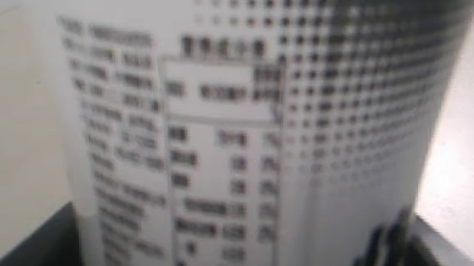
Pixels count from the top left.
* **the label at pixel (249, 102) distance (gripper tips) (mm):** 63
